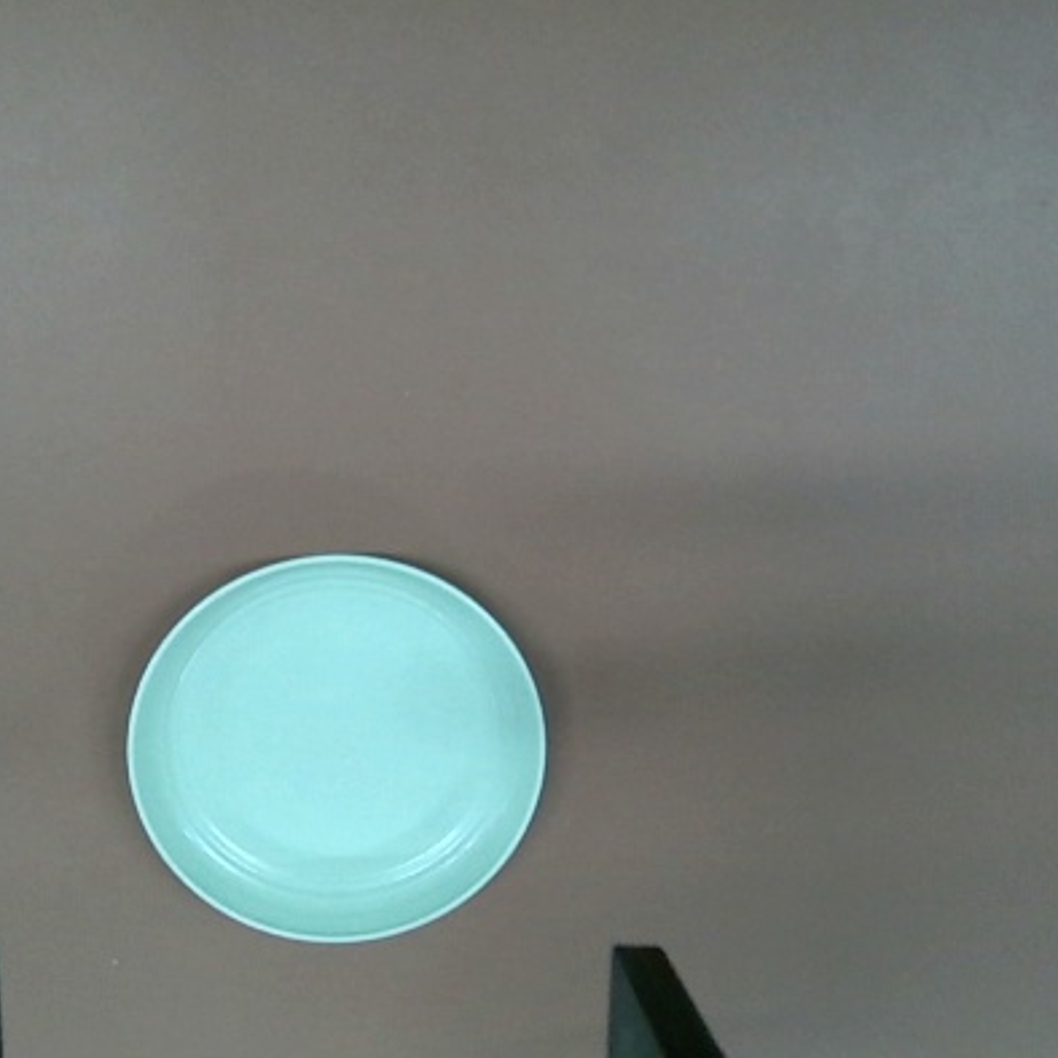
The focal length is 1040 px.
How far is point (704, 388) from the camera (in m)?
0.479
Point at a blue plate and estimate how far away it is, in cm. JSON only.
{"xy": [337, 745], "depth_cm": 51.4}
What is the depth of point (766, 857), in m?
0.540
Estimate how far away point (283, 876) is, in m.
0.527
